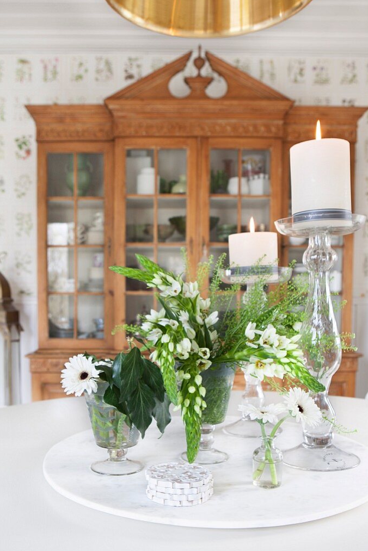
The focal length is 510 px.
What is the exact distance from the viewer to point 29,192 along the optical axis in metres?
3.17

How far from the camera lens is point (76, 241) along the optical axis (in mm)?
2873

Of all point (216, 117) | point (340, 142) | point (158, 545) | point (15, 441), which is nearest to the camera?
point (158, 545)

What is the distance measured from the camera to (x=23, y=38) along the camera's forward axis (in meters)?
3.15

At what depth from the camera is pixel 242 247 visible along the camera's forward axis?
1145 millimetres

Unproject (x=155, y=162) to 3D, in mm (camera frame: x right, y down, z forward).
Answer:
(-152, -609, 2778)

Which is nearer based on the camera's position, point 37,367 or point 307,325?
point 307,325

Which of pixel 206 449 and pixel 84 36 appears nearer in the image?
pixel 206 449

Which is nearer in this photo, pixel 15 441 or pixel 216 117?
pixel 15 441

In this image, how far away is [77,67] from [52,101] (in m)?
0.26

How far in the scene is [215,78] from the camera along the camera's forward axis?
3.16 meters

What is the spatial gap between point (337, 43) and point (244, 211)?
4.26ft

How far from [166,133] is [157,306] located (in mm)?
932

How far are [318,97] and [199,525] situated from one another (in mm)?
3056

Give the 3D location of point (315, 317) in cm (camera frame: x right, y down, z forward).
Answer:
(24, 8, 92)

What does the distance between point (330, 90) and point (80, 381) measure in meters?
2.96

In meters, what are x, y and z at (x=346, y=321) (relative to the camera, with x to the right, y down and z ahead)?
(0.90, 0.26, 2.85)

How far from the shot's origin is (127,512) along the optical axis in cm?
68

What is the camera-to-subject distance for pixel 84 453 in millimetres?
936

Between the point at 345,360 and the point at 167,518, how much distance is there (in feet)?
7.57

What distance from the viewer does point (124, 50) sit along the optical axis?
318cm

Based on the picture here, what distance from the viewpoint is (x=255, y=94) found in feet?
8.95

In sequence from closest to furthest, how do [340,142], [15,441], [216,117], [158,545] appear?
[158,545] < [340,142] < [15,441] < [216,117]
